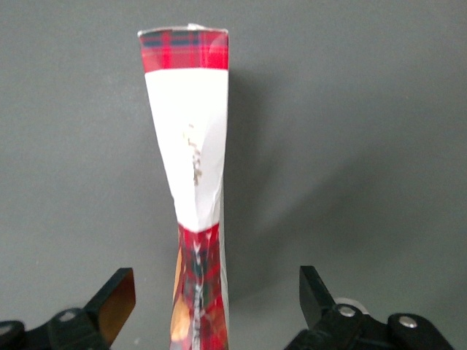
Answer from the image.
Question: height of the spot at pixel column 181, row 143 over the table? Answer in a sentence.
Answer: Measured up from the table, the spot at pixel column 181, row 143 is at 111 mm.

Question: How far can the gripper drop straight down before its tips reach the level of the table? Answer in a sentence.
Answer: The fingertips are 90 mm off the table.

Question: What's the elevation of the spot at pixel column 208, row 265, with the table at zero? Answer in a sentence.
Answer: Measured up from the table, the spot at pixel column 208, row 265 is at 112 mm.

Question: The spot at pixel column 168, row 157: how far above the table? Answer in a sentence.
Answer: Measured up from the table, the spot at pixel column 168, row 157 is at 108 mm.

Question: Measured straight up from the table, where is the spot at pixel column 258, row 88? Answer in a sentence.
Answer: Relative to the table, the height of the spot at pixel column 258, row 88 is 0 mm.

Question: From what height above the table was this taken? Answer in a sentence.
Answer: The camera is 240 mm above the table.

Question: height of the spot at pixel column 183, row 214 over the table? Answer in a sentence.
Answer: The spot at pixel column 183, row 214 is 112 mm above the table.

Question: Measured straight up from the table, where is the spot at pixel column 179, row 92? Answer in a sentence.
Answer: Relative to the table, the height of the spot at pixel column 179, row 92 is 109 mm.

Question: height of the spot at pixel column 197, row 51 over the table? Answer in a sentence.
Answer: Measured up from the table, the spot at pixel column 197, row 51 is at 106 mm.

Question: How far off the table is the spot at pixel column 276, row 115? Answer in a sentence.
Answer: Measured up from the table, the spot at pixel column 276, row 115 is at 0 mm.

